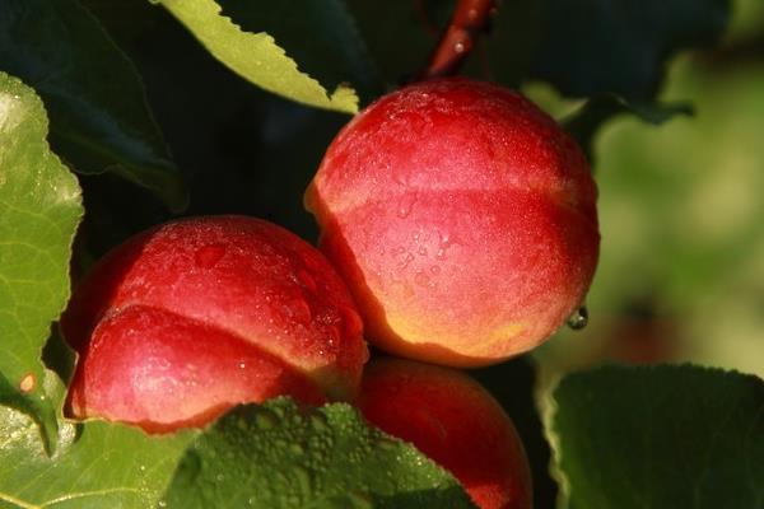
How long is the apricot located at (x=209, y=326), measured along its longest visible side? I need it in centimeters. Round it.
roughly 4 centimeters

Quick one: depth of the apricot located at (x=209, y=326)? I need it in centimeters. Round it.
roughly 31 centimeters

